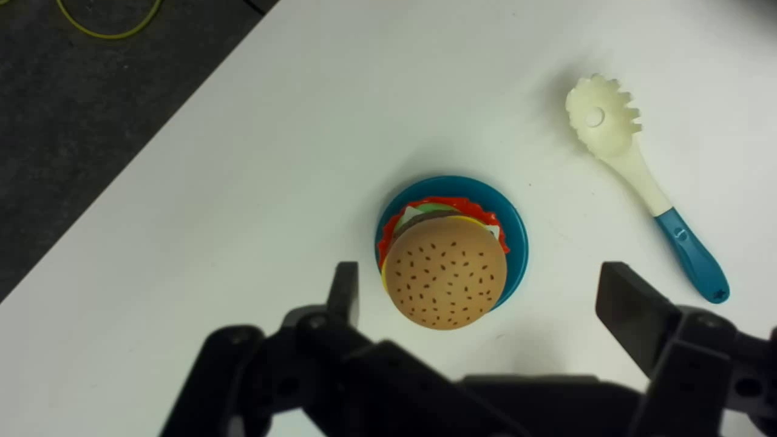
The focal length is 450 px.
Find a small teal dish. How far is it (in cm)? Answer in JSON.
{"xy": [518, 246], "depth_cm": 28.3}
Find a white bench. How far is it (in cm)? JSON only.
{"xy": [254, 182], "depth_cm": 31.2}
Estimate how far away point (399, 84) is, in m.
0.282
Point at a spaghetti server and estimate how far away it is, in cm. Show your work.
Position in the image: (640, 181)
Endpoints: (583, 77), (697, 290)
Size in the image = √((697 - 583)² + (290 - 77)²) = 242 px
Real size ≈ 14.9 cm
Distance = focal length · real size / size in the image = 450 · 14.9 / 242 = 27.7 cm
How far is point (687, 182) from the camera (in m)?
0.272
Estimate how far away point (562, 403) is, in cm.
8.9
